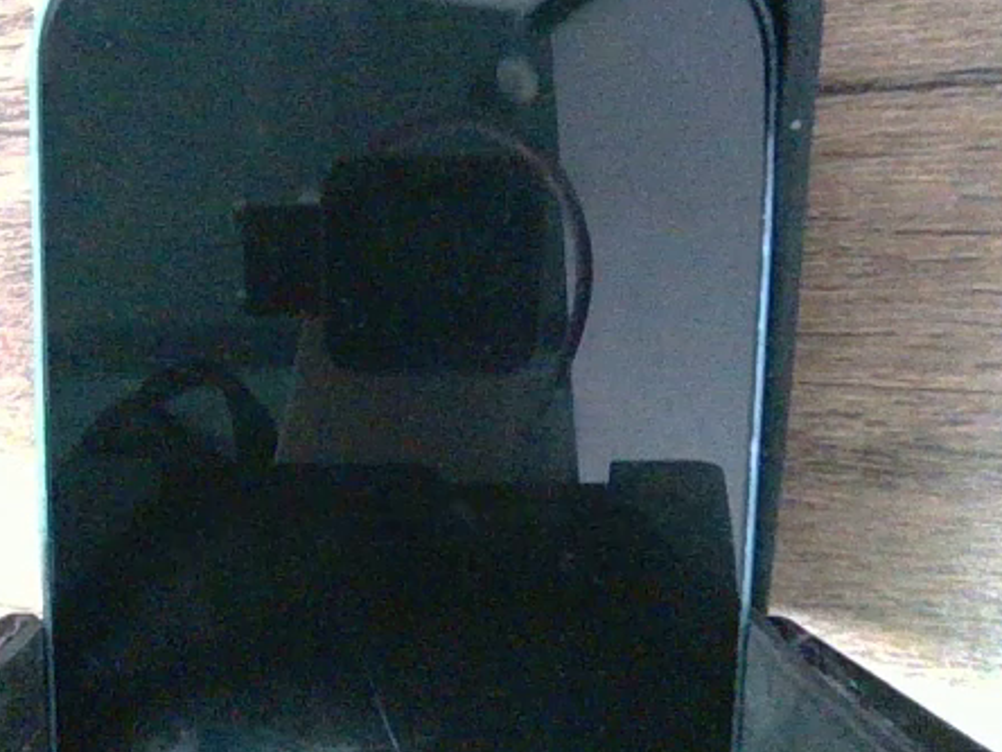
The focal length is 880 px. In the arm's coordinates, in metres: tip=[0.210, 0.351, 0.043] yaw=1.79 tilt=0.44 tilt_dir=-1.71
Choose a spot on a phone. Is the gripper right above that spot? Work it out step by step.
Phone: at (409, 202)
Spot straight below the gripper: (396, 672)
Error right in the image ≈ 0.000 m
Error up in the image ≈ 0.049 m
Image right, in the arm's axes = (cos(yaw), sin(yaw)) = (cos(1.79), sin(1.79)) = (-0.217, 0.976)
Image up, in the arm's axes = (-sin(yaw), cos(yaw)) = (-0.976, -0.217)
Move = error right * image right + error up * image up = 0.000 * (-0.217, 0.976) + 0.049 * (-0.976, -0.217) = (-0.048, -0.011) m
Target = tip + move = (0.210, 0.351) + (-0.048, -0.011) = (0.162, 0.340) m
Distance to move = sqrt((-0.048)^2 + (-0.011)^2) = 0.049 m
Lined up (within 0.02 m)? 0.049 >= 0.02, so no
